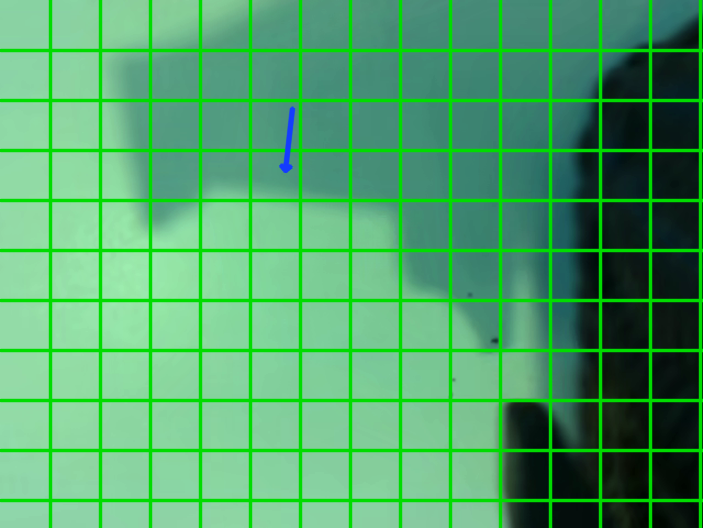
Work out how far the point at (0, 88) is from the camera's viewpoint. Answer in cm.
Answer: I'd say 11.9 cm.
